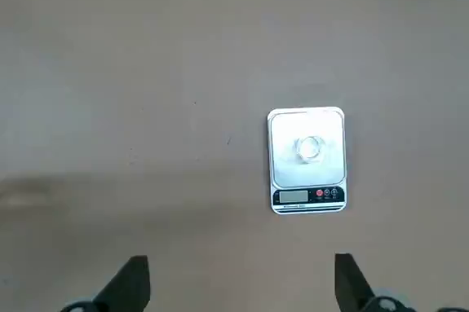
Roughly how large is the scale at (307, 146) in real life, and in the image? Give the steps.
Real size ≈ 20.1 cm
Edges: (305, 108), (310, 212)
Apparent size = sqrt((310 - 305)^2 + (212 - 108)^2) = 104 px
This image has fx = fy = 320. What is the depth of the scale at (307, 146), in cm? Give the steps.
Distance from the camera = focal length * real size / apparent size = 320 * 20.1 / 104 = 61.8 cm
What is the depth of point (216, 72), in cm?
61.2
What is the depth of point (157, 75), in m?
0.609
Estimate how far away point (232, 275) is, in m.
0.635
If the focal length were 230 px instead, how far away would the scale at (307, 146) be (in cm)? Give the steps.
Distance from the camera = focal length * real size / apparent size = 230 * 20.1 / 104 = 44.5 cm
